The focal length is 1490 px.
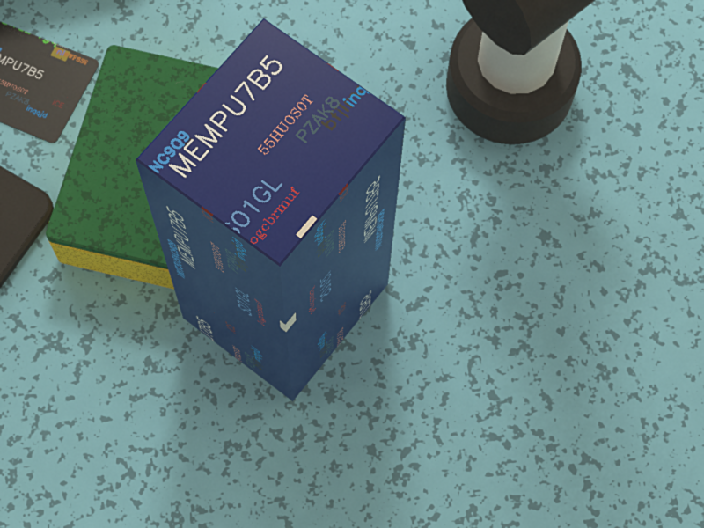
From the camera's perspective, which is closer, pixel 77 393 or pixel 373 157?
pixel 373 157

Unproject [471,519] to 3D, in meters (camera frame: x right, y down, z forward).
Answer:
(0.058, 0.125, 0.728)

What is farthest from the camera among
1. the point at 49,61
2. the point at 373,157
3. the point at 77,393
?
the point at 49,61

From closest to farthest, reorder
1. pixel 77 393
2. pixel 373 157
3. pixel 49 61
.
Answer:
pixel 373 157, pixel 77 393, pixel 49 61

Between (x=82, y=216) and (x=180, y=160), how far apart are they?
0.180 metres

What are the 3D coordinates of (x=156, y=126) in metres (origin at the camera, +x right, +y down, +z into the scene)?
(-0.099, -0.070, 0.759)

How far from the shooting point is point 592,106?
0.806 metres

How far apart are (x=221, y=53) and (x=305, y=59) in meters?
0.232

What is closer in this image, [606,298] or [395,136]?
[395,136]

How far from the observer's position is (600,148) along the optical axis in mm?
798

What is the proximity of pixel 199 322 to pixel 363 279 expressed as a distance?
9.1 centimetres

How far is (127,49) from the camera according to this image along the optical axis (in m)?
0.774

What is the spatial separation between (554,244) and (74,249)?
246 millimetres

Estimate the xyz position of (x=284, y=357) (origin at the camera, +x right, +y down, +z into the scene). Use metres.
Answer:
(-0.031, 0.043, 0.680)

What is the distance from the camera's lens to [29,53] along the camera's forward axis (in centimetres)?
81.2

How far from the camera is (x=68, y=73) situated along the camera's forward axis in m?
0.808

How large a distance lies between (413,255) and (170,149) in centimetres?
22.6

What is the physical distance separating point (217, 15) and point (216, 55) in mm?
24

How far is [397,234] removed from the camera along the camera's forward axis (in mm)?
779

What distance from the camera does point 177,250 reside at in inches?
25.61

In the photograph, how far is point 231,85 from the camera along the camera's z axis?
58.7 centimetres

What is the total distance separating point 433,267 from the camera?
30.44 inches

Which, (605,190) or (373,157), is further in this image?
(605,190)
